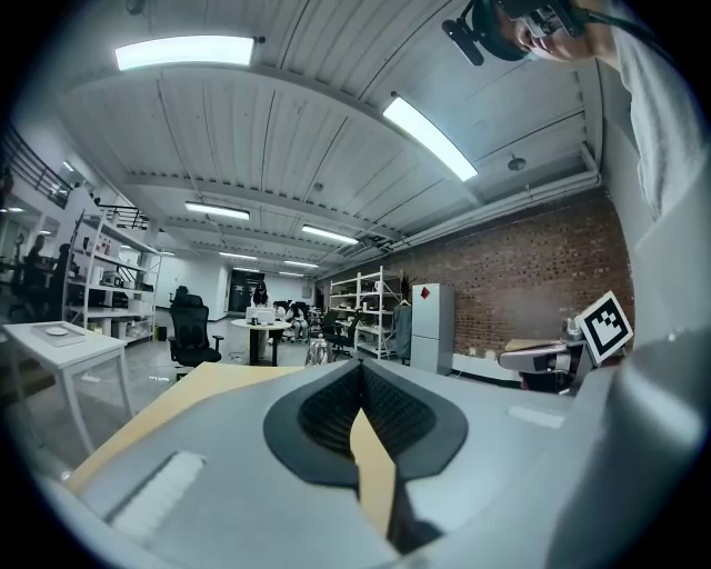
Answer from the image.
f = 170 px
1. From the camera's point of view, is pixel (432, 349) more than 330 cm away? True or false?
false
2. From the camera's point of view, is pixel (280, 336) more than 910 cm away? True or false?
false
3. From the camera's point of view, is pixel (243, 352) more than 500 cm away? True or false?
false
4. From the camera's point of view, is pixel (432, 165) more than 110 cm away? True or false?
true
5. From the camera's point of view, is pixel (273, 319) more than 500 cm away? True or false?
false
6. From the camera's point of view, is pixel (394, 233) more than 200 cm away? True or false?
true
